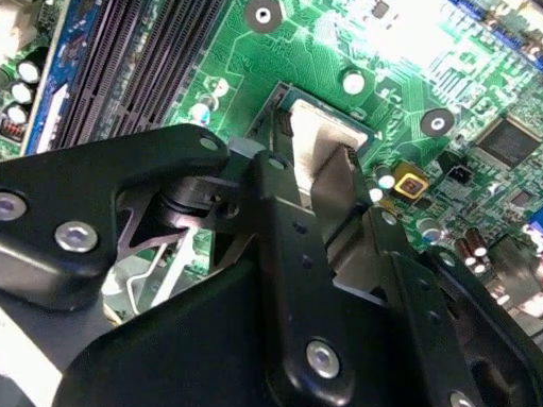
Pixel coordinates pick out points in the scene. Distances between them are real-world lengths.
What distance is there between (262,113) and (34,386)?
11.3 centimetres

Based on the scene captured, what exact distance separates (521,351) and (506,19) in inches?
2.90

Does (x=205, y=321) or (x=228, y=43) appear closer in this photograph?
(x=205, y=321)

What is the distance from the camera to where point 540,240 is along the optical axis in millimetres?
187

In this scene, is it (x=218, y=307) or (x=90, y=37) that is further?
(x=90, y=37)

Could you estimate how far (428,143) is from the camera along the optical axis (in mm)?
161

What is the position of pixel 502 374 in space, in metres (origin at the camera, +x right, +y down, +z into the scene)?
(0.053, 0.040, 0.098)

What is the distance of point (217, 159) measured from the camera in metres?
0.107

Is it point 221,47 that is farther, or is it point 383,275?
point 221,47

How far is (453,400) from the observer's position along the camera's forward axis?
71mm

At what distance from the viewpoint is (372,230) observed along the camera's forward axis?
115 mm

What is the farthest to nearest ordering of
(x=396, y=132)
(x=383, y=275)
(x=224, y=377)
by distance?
(x=396, y=132) > (x=383, y=275) > (x=224, y=377)

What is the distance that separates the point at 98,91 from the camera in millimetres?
143

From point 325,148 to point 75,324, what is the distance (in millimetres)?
111

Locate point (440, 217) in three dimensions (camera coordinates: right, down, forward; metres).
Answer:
(0.074, 0.006, 0.184)

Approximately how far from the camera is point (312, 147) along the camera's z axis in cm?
15.6

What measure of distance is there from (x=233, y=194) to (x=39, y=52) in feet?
0.276

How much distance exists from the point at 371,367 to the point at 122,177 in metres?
0.059

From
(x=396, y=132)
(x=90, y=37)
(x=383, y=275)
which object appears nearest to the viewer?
(x=383, y=275)

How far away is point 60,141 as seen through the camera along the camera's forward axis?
155 mm

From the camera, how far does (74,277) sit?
6.3 centimetres

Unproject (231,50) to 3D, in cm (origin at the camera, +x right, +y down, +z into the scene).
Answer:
(-1.4, -5.2, 13.9)

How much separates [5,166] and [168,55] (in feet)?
0.253
